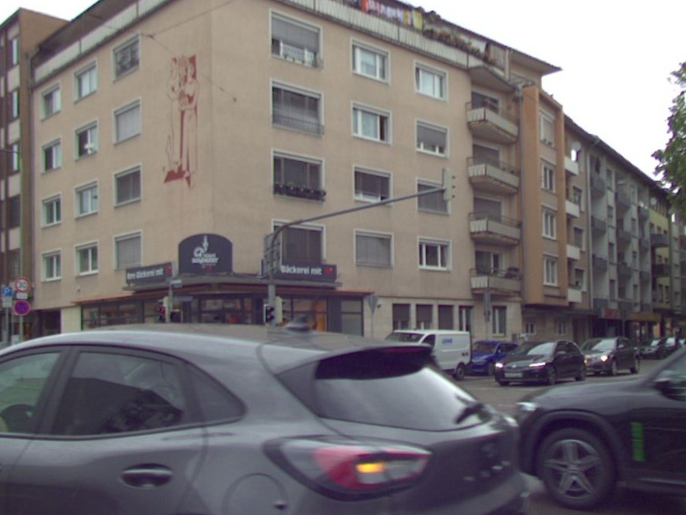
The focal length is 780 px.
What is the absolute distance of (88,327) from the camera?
36211 millimetres

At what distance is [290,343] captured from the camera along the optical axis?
104ft

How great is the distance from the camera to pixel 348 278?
3416cm

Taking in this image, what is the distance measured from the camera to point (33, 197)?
41.6 meters

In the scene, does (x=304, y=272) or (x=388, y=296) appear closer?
(x=304, y=272)

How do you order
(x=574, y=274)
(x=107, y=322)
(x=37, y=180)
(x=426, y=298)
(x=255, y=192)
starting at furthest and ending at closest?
(x=574, y=274), (x=37, y=180), (x=426, y=298), (x=107, y=322), (x=255, y=192)

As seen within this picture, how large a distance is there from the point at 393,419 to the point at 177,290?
28.5m

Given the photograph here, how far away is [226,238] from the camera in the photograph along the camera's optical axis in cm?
2982

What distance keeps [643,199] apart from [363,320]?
46171 mm

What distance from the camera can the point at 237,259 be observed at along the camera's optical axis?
30.1 m

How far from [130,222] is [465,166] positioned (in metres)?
17.5

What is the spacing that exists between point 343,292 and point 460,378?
20.8ft

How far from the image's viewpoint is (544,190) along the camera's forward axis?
46.7 metres

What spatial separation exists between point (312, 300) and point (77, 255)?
13.2 metres

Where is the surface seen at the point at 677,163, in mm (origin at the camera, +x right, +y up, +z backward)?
(21409, 5846, -50742)

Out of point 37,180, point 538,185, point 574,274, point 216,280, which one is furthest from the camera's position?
point 574,274

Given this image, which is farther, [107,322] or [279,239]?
[107,322]

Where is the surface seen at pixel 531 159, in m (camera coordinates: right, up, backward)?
(10.41, 5.23, -43.59)

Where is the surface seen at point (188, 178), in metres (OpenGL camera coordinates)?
(-6.07, 2.99, -30.55)

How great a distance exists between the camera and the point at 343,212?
34326 millimetres

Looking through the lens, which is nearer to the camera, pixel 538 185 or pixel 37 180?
pixel 37 180

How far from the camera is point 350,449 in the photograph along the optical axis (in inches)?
111

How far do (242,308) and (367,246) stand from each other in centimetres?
760
